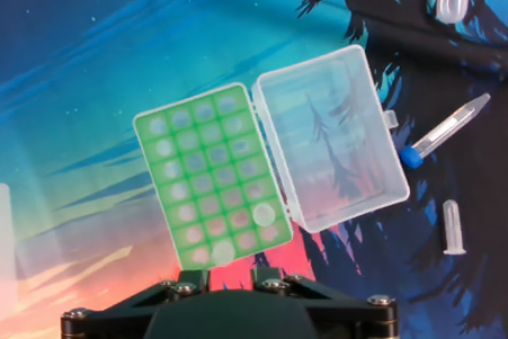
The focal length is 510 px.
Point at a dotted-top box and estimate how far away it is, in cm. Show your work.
Position in the image: (198, 134)
Edges: (187, 99), (238, 257)
Apparent span = sqrt((238 - 187)**2 + (257 - 99)**2) = 166 px
Physical span ~ 12.1 cm
Distance from the camera = focal length * physical span / apparent span = 510 * 12.1 / 166 = 37.2 cm
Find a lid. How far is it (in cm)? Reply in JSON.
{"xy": [326, 123], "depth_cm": 50.6}
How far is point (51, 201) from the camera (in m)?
0.500
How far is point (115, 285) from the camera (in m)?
0.502
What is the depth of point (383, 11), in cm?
50.5
